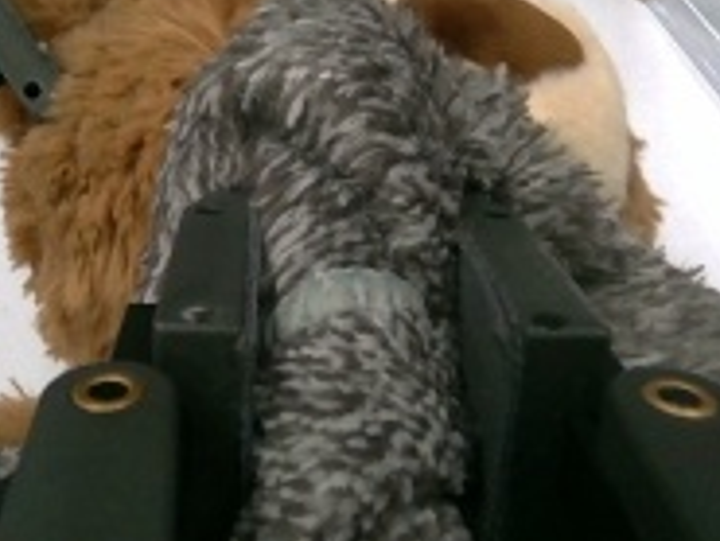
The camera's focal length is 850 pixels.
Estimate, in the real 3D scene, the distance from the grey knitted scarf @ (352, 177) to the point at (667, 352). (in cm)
3.9cm
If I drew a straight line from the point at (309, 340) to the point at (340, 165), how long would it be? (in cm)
2.2cm
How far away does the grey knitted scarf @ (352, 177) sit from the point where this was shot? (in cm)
9.4cm
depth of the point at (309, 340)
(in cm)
8.3cm
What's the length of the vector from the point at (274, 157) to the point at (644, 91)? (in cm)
20.5cm
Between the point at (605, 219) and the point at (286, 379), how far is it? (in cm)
5.2cm
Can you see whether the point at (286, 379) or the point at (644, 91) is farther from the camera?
the point at (644, 91)
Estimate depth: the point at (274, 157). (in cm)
9.6cm
